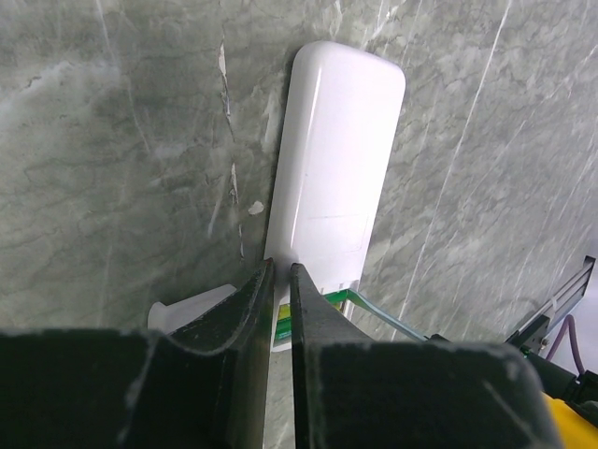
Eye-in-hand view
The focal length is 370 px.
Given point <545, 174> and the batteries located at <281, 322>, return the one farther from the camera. point <545, 174>
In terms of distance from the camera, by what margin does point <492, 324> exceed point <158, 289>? 25.3 cm
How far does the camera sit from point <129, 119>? 11.2 cm
